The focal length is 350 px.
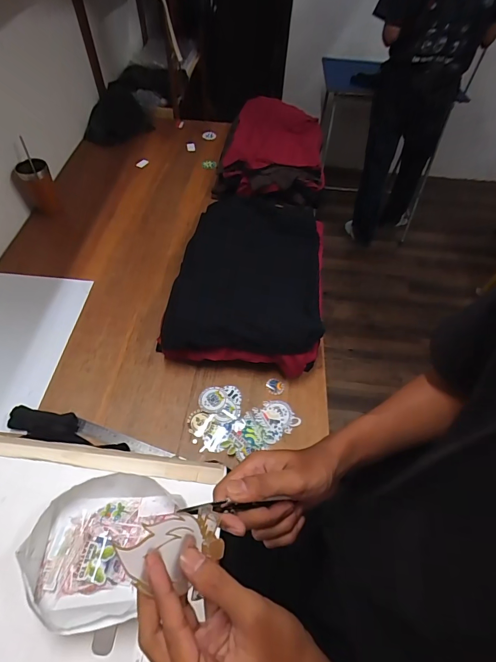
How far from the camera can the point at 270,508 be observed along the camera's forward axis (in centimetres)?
32.5

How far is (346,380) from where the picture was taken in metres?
1.719

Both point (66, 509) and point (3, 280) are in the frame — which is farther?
point (3, 280)

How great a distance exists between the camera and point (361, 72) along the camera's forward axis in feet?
6.841

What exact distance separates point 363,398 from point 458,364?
1.353 metres

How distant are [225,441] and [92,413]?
286 millimetres

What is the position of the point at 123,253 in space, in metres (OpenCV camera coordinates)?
(-0.364, -0.227, 1.027)

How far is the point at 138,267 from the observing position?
1.006m

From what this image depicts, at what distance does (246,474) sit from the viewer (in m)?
0.331

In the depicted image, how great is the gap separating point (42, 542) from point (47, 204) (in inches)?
36.39

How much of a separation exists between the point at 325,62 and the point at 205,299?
2055 millimetres

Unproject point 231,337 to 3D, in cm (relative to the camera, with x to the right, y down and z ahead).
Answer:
(-3.7, 1.4, 78.0)

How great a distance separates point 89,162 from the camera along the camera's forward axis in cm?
120.6

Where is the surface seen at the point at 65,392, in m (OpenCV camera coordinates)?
(-0.394, 0.132, 0.764)

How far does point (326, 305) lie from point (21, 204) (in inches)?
56.83

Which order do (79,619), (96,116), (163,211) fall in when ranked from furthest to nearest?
(96,116)
(163,211)
(79,619)

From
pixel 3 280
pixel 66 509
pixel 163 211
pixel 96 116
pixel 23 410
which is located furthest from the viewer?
pixel 96 116

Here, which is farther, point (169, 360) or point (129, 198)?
point (129, 198)

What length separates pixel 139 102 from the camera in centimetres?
140.4

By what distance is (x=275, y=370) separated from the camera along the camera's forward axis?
0.820 metres

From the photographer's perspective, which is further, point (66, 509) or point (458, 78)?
point (458, 78)

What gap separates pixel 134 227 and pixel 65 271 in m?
0.244

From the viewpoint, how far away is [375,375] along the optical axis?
174.9 cm
